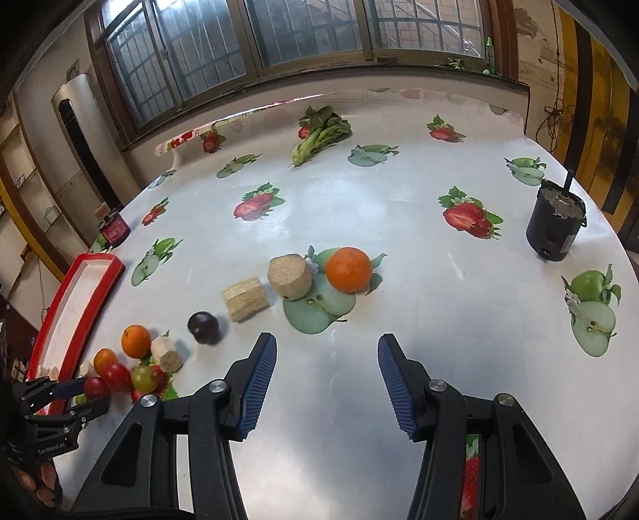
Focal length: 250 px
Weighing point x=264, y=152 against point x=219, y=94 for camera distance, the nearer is point x=264, y=152.
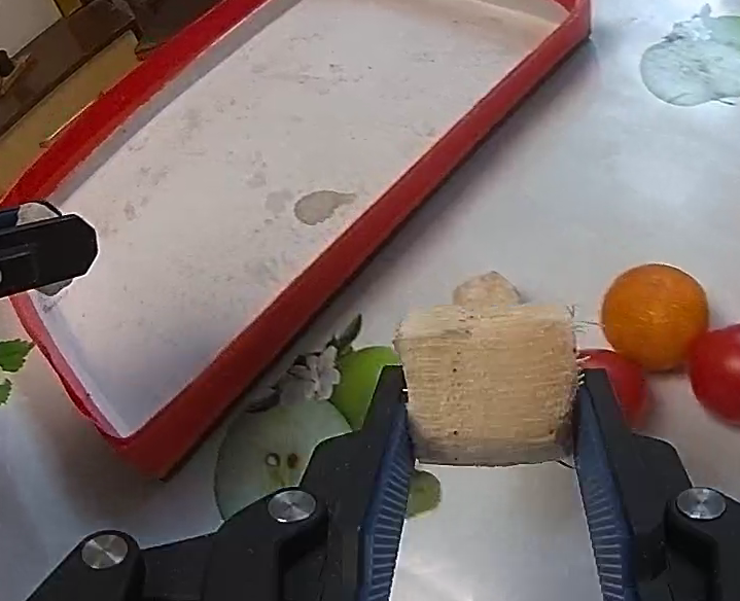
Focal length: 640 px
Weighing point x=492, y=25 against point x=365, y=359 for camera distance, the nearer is point x=365, y=359.
